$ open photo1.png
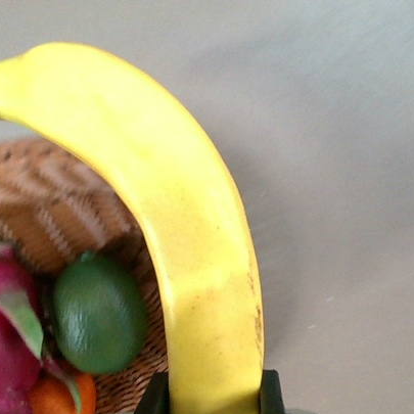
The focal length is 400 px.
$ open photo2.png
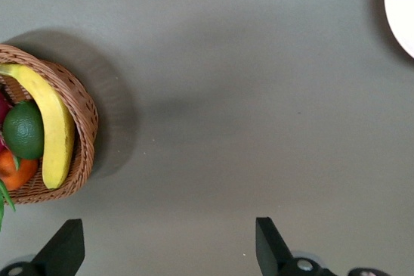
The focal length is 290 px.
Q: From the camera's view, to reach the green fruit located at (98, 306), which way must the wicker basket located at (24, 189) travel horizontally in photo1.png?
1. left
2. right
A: 2
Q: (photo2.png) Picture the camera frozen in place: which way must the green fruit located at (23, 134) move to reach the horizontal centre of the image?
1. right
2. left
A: 1
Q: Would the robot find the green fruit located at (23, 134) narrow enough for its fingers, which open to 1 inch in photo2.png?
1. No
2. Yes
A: 1
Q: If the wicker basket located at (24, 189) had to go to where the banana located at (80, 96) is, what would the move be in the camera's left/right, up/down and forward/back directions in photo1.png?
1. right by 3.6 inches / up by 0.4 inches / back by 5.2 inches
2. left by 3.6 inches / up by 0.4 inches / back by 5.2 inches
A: 1
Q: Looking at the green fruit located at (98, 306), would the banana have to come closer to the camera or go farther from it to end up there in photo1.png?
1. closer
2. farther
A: 2
